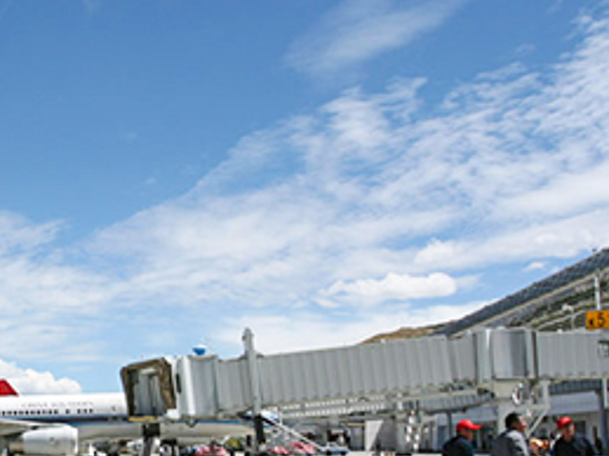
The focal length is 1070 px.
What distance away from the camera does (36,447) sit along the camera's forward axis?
51847mm

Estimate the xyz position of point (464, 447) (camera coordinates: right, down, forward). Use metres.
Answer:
(1.94, 2.82, 14.30)

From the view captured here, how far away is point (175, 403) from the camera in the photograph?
4231 centimetres

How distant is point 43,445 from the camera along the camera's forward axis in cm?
5157

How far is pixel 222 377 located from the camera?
41922 mm

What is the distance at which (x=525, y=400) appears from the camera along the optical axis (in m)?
47.9

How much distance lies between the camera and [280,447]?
77110 mm

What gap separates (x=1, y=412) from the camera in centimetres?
5585

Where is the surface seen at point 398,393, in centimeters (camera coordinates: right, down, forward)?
(337, 642, 4271)

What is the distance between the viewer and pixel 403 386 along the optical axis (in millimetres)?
42019

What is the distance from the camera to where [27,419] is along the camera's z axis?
5564 centimetres
